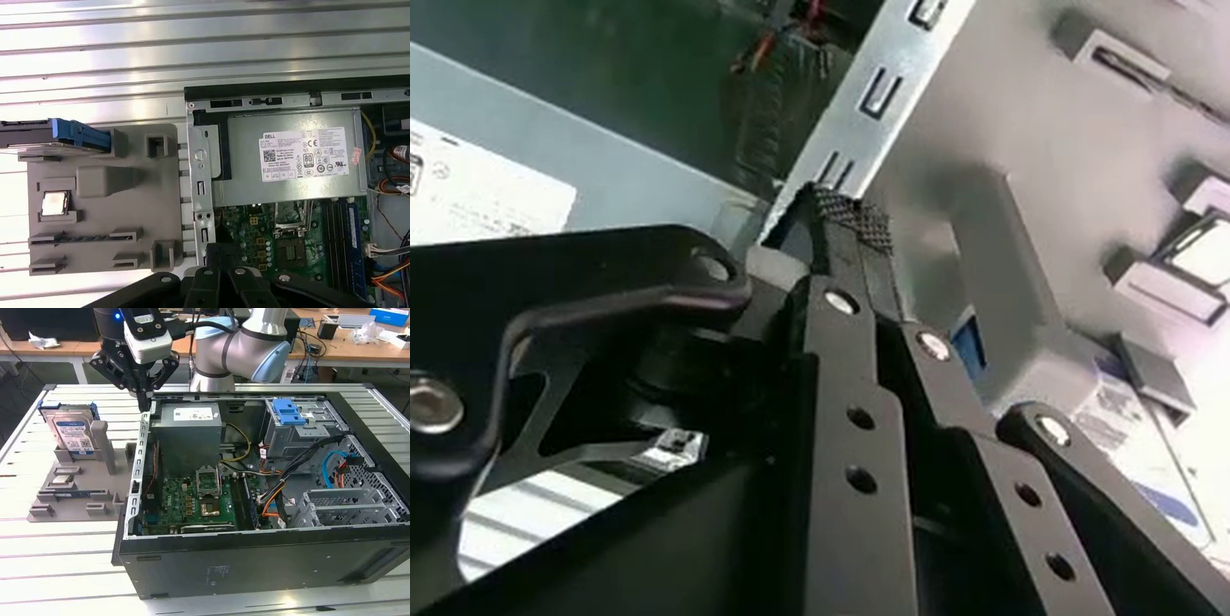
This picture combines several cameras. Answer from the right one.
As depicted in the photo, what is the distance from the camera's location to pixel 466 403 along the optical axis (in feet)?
0.24

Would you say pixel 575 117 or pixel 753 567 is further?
pixel 575 117

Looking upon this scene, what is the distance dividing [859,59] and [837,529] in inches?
4.98

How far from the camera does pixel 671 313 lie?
105 mm

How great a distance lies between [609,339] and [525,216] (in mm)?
129

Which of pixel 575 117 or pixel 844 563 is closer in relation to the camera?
pixel 844 563

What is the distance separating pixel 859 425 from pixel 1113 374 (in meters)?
0.33

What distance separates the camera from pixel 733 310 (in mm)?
114

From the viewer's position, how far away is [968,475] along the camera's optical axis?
101 mm

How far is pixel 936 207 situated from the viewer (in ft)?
1.26

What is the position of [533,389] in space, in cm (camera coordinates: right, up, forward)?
(-3.3, -0.9, 9.6)

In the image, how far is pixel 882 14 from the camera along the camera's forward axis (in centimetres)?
17.5

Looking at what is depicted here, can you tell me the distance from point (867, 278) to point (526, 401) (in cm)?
6.6

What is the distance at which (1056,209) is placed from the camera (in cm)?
38.5

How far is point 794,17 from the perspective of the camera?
0.626 ft

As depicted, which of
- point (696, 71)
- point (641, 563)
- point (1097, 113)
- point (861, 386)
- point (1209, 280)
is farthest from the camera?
point (1209, 280)

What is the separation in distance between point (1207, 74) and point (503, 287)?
0.34 metres

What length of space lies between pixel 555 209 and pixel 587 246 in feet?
0.39

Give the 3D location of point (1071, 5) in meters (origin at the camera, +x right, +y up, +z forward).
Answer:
(0.099, 0.119, 0.336)

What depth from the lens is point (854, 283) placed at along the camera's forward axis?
0.461 feet

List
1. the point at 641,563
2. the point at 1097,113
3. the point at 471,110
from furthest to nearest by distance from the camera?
the point at 1097,113 → the point at 471,110 → the point at 641,563

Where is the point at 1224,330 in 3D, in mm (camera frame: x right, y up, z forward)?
(194, -11, 419)

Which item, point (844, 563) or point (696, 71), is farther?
point (696, 71)
